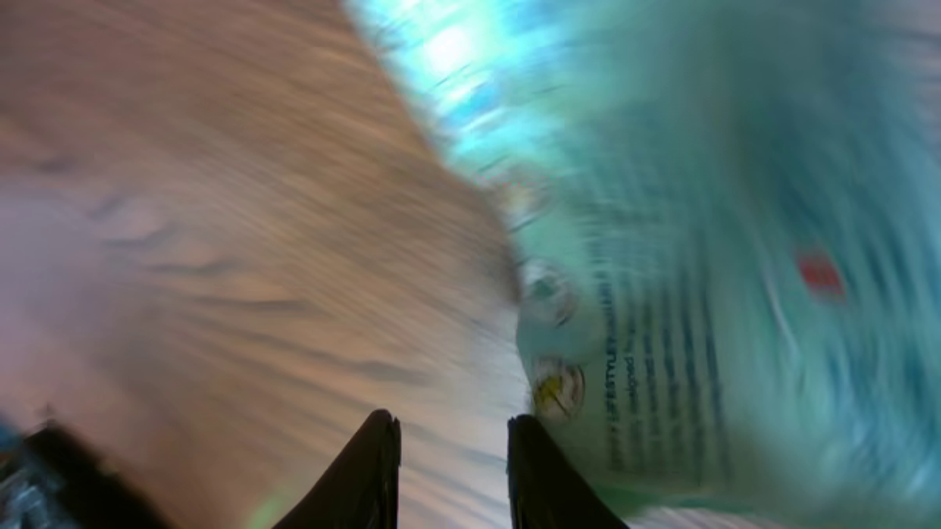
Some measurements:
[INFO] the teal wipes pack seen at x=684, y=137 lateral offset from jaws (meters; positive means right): 0.041
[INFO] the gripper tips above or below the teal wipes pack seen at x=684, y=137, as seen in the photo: below
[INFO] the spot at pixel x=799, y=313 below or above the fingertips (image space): above
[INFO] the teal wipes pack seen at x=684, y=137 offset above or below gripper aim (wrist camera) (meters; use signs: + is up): 0.055
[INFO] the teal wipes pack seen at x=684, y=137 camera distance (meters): 0.090
